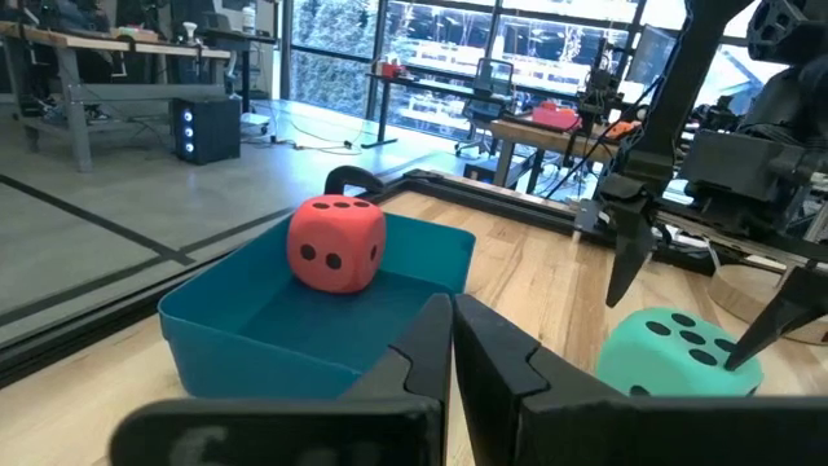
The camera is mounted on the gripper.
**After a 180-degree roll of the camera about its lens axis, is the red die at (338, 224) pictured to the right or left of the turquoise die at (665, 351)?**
right

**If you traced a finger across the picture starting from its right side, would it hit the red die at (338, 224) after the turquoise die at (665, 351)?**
yes

